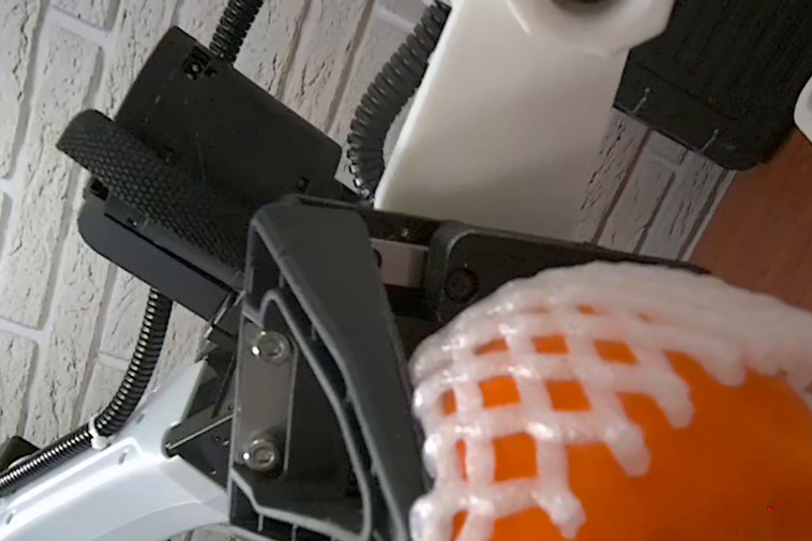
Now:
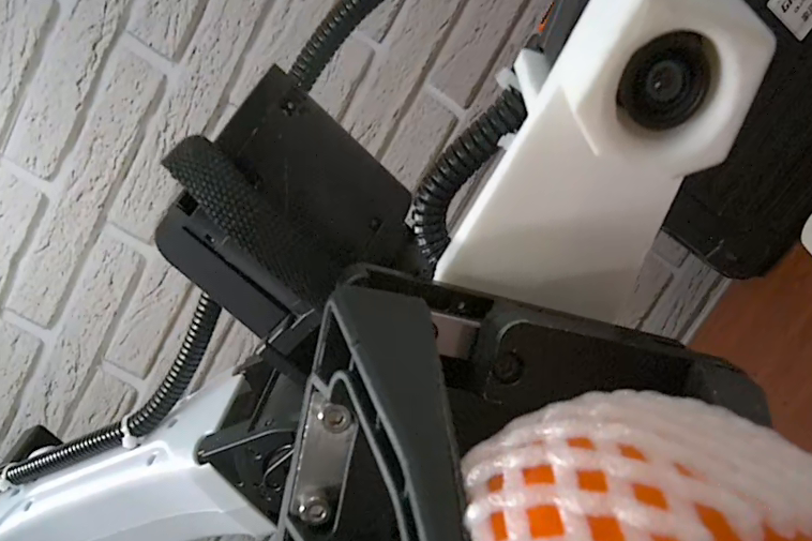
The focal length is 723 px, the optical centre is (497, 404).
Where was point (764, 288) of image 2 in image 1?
[769, 176]
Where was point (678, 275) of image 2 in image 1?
[680, 174]
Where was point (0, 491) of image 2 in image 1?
out of view
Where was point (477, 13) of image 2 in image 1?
out of view
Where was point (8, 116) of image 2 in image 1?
out of view
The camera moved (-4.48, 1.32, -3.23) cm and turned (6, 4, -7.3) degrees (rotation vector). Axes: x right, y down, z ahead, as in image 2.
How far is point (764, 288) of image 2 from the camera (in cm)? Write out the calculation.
In image 1: (769, 176)
Lens distortion: small, but non-square pixels can throw off triangulation
Depth ≈ 64.8 cm
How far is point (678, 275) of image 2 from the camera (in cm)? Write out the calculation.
In image 1: (680, 174)
Lens distortion: small, but non-square pixels can throw off triangulation
Depth ≈ 75.0 cm
